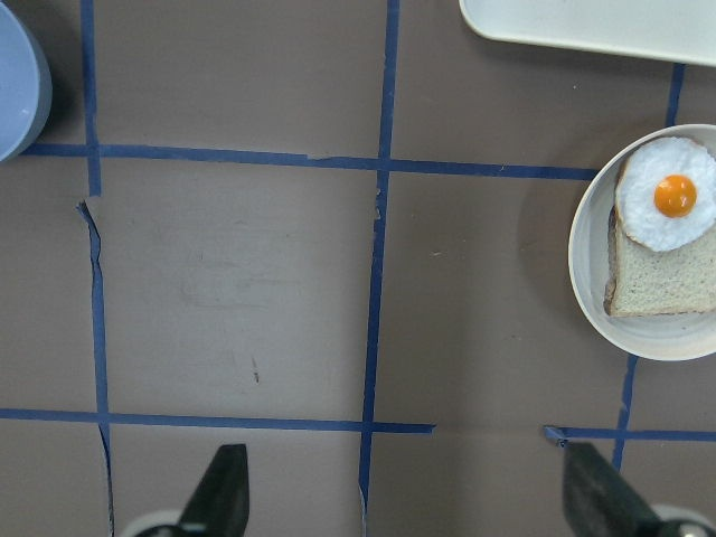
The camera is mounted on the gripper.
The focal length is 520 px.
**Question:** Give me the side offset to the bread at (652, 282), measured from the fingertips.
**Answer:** right 234 millimeters

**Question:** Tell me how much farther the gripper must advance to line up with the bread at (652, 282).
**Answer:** 287 millimeters

